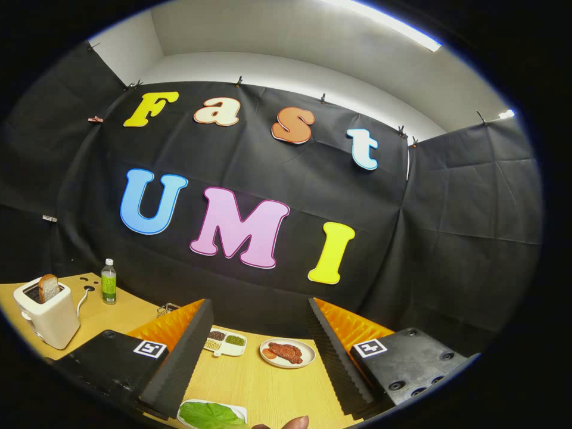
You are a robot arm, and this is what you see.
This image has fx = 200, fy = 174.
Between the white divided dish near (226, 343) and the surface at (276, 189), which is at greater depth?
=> surface at (276, 189)
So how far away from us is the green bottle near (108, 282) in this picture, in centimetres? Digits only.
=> 44.1
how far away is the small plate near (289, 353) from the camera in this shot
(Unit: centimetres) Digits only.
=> 48.1
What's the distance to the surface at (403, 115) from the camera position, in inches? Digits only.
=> 45.2
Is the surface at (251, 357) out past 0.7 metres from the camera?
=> no
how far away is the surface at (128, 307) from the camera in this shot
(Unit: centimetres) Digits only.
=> 48.2
